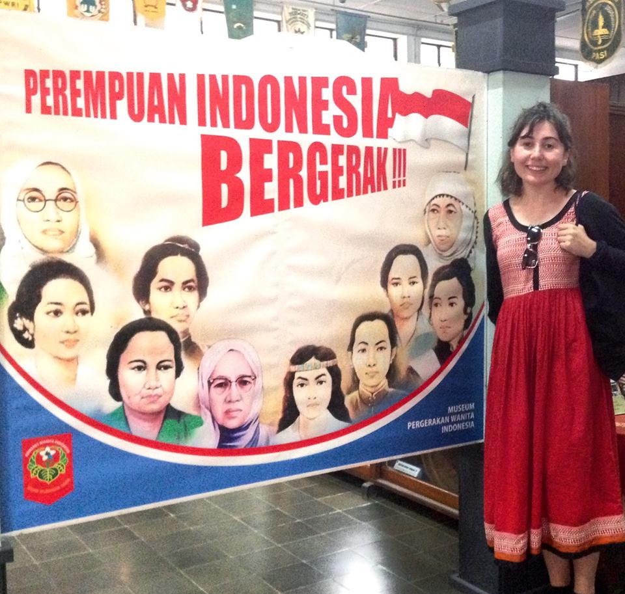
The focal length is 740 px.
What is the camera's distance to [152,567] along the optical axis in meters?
3.01

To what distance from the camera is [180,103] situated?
194cm

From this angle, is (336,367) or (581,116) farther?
(581,116)

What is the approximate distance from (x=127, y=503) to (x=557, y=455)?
3.97 ft

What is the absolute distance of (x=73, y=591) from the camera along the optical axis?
2.81 metres

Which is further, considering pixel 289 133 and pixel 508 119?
pixel 508 119

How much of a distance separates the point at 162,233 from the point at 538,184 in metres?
1.11

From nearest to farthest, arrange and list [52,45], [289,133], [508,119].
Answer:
[52,45]
[289,133]
[508,119]

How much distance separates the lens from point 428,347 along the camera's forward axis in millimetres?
2436

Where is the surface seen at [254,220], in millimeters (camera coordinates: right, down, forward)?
(-161, -213, 2078)

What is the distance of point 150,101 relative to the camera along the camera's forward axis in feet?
6.21

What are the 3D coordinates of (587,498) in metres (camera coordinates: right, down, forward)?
(0.80, 0.59, 2.15)

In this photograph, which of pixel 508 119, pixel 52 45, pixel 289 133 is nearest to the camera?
pixel 52 45

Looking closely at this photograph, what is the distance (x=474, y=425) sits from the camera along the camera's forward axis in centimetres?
256

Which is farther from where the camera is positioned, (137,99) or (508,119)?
(508,119)

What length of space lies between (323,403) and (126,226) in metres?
0.78

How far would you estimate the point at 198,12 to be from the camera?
9.88 ft

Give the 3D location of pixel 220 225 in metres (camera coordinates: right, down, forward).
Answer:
(-0.25, -0.20, 2.02)

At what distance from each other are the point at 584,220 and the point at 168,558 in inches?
83.5

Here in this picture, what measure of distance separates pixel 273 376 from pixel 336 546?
1356mm

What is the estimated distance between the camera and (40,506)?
182 cm

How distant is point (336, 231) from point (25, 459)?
105 centimetres

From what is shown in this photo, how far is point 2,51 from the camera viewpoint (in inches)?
67.4
